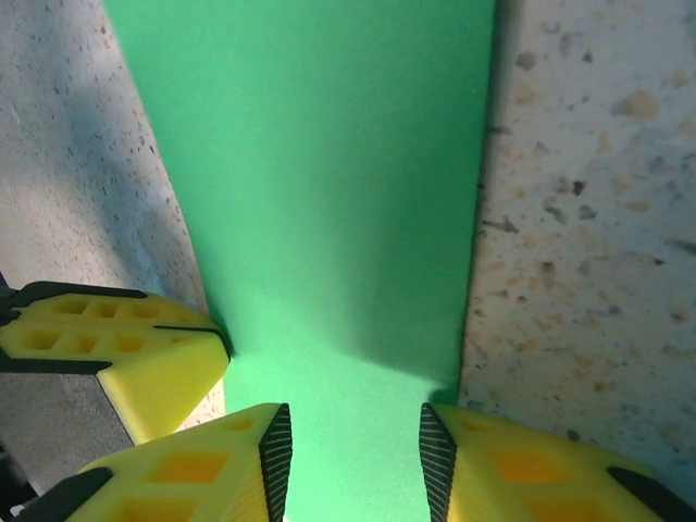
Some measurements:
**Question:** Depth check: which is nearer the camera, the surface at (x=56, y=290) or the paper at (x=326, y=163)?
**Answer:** The paper at (x=326, y=163), by the look of it.

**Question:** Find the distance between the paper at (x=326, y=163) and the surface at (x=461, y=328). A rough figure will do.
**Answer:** It's about 4 centimeters.

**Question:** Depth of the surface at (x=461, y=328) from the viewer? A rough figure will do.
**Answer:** The surface at (x=461, y=328) sits about 8 centimeters away.

